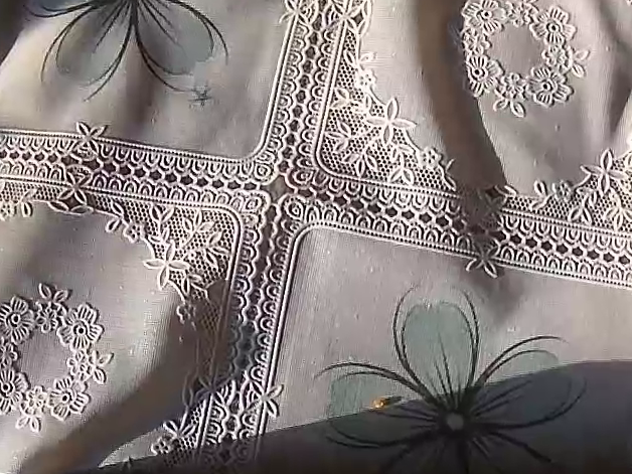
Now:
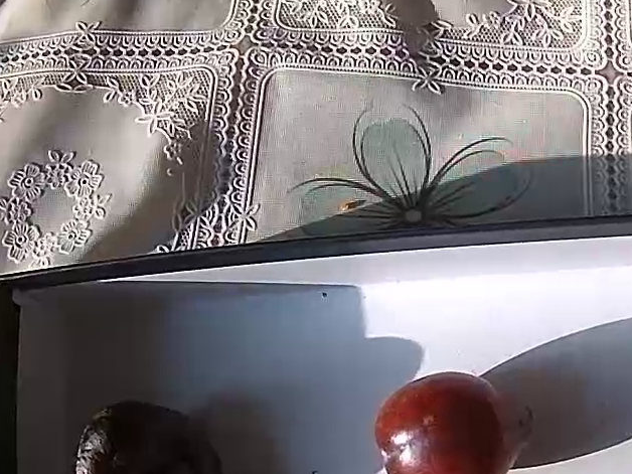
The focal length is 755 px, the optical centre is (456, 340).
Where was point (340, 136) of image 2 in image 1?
[380, 315]
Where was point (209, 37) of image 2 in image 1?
[236, 169]
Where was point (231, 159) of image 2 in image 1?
[254, 329]
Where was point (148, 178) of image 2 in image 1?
[156, 341]
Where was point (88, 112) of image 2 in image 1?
[86, 242]
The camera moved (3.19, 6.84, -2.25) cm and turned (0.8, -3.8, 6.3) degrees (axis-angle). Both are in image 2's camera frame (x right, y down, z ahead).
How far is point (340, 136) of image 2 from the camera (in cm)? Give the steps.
Match in image 1: (380, 315)
Lens distortion: too large to triangulate
Depth by eye ≈ 25.4 cm
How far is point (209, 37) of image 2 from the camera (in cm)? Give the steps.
Match in image 1: (236, 169)
Lens distortion: too large to triangulate
Depth by eye ≈ 25.2 cm
